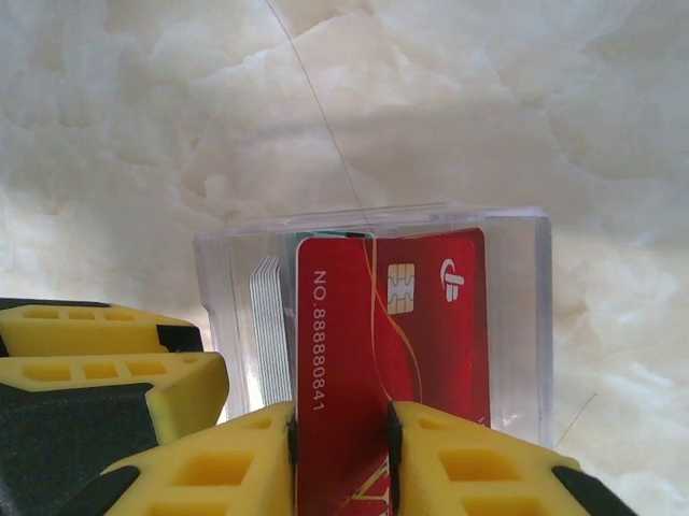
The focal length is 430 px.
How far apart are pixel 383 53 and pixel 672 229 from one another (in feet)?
0.37

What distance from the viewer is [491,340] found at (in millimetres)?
154

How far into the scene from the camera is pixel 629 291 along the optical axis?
139 mm

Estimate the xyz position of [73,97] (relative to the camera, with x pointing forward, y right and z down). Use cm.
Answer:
(19.6, -12.7, -7.7)

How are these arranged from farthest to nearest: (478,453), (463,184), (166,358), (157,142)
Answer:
(157,142) → (463,184) → (166,358) → (478,453)

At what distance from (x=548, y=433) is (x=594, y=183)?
9.0 cm

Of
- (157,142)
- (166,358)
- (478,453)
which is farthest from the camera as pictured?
(157,142)

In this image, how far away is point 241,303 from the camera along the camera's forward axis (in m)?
0.18

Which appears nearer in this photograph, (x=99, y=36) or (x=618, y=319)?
(x=618, y=319)

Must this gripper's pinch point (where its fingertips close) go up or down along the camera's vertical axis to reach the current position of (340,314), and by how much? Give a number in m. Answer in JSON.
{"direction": "up", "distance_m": 0.025}

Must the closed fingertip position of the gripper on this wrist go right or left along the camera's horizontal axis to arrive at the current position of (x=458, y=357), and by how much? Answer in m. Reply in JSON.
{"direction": "right", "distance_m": 0.029}

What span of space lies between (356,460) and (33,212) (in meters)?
0.21

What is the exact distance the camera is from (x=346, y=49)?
15.5cm

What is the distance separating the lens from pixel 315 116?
0.16m

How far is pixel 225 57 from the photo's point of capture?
0.17 meters

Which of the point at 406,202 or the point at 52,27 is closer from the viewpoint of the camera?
the point at 406,202

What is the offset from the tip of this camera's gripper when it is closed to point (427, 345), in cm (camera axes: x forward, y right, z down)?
(0.8, 1.9, -1.5)

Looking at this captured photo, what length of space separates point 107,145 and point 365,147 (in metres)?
0.12

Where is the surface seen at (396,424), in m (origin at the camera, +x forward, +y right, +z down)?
(0.079, 0.010, 0.030)

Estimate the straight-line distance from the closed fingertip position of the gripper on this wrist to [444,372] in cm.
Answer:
2.9

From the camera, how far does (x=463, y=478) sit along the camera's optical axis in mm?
72

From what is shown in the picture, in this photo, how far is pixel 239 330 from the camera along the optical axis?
187 millimetres

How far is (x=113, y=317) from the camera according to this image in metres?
0.15

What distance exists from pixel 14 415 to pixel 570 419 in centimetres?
16.4

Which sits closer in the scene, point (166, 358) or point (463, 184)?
point (166, 358)

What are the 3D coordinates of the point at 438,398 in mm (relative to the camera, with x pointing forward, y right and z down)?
(105, 23, 34)

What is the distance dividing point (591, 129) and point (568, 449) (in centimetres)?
11.2
